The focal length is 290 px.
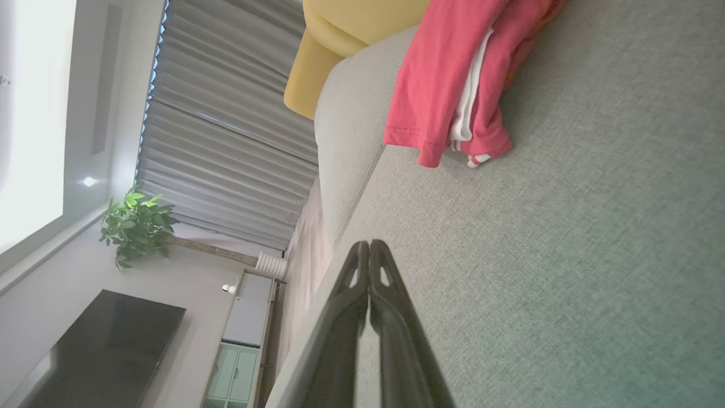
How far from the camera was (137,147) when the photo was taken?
11.466 feet

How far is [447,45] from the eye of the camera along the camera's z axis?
207 millimetres

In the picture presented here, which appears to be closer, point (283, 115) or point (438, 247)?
point (438, 247)

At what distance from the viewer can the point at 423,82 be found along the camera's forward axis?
23.8cm

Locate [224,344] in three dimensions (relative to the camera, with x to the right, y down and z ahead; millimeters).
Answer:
(-1110, 1130, 2255)

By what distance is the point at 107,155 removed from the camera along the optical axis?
11.342ft

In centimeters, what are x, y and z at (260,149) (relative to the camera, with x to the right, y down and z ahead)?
(-128.1, -68.2, 371.3)

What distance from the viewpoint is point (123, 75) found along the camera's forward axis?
316.7 cm

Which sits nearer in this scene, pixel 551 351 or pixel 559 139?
pixel 551 351

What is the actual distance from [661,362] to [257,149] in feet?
12.971

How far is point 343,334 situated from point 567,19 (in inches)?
8.90

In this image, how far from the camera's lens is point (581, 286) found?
0.398 ft

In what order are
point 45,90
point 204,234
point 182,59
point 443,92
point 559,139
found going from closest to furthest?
point 559,139
point 443,92
point 45,90
point 182,59
point 204,234

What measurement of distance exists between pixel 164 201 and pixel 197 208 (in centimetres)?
53.8

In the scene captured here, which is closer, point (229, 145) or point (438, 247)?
point (438, 247)

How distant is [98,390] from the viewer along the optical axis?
1825mm

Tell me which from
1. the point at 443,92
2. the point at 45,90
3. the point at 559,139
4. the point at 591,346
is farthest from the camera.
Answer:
the point at 45,90

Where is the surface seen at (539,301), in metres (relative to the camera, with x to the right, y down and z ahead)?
(0.085, 0.047, 0.135)

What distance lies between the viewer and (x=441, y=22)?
0.727ft

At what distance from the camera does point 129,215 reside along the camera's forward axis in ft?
9.791

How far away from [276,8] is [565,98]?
12.187 feet

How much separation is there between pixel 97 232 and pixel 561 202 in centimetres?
423.1

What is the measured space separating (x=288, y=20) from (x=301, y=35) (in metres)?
0.176
